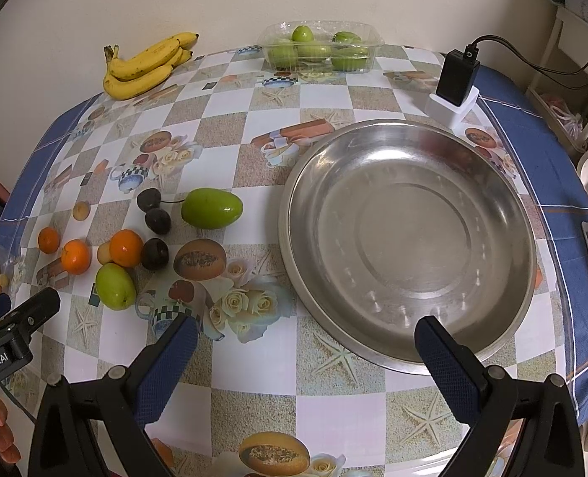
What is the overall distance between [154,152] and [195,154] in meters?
0.070

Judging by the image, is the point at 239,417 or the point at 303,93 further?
the point at 303,93

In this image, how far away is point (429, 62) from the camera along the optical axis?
35.3 cm

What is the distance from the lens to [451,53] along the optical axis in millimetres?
201

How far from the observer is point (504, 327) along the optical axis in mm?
140

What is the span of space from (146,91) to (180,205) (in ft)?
1.138

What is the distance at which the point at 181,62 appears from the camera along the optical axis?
417 millimetres

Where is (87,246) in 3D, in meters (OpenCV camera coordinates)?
(-0.238, 0.008, 0.226)

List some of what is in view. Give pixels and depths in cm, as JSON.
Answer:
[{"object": "charger", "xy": [457, 80], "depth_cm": 21.9}, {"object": "wide metal tray", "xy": [406, 237], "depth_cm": 21.1}, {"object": "steel plate", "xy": [515, 275], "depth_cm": 16.6}]

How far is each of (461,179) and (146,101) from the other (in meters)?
0.504

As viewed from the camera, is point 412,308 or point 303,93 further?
point 303,93

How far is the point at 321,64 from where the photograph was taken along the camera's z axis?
325 millimetres

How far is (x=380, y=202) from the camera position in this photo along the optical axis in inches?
8.97

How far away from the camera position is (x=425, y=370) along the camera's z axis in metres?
0.133

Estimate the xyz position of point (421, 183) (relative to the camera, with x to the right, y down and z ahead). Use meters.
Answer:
(0.128, -0.056, 0.234)

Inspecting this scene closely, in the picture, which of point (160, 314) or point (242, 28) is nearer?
point (160, 314)

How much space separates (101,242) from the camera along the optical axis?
0.241 meters

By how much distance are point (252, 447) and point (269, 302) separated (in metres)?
0.120
